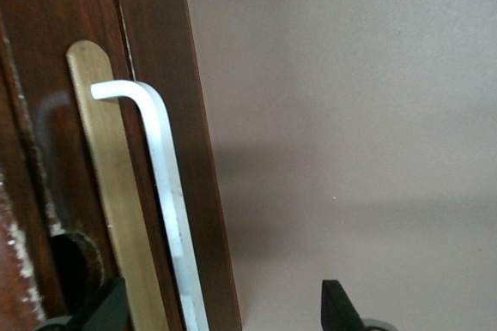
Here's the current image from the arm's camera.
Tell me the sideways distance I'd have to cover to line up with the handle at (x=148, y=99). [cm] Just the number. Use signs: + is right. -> -3.5
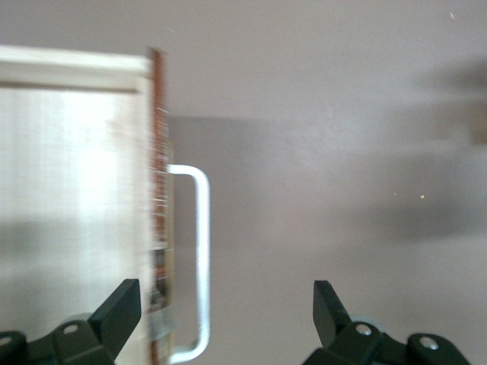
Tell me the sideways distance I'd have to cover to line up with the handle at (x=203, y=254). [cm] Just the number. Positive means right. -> -4.6
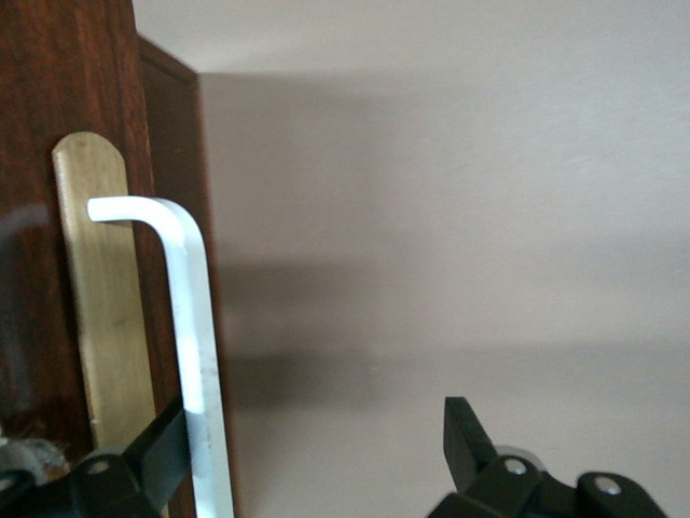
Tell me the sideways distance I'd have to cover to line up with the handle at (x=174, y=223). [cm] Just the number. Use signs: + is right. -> -4.2
